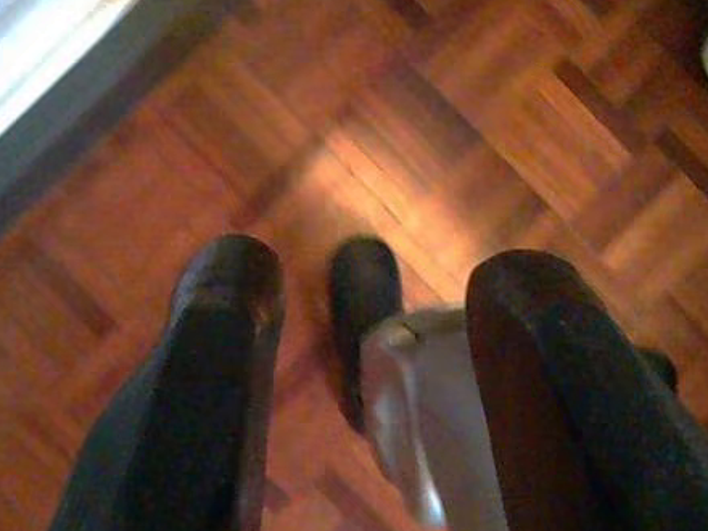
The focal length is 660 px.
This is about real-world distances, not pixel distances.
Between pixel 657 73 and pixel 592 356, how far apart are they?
27.82 inches

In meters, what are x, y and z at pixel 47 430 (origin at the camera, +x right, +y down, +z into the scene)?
(-0.293, 0.157, 0.618)

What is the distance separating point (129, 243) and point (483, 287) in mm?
575

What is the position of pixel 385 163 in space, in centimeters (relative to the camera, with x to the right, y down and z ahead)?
(3.1, -10.2, 65.2)

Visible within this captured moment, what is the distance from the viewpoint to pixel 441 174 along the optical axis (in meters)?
0.66

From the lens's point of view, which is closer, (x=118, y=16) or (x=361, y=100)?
(x=118, y=16)

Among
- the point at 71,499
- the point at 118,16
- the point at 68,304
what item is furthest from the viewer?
the point at 68,304

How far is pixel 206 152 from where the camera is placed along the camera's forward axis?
0.63 m

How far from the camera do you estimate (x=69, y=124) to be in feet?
1.88

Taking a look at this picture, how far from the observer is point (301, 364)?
2.110 feet

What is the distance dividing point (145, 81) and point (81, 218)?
0.14 metres

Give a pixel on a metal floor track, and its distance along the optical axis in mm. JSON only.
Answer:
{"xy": [52, 32], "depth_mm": 513}

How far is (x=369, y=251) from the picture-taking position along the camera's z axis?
0.63 meters

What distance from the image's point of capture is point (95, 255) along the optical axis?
2.037ft

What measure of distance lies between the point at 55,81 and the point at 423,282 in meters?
0.38

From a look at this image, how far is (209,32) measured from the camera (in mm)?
630

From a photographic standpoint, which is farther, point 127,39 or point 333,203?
point 333,203

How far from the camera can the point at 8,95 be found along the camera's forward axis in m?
0.52
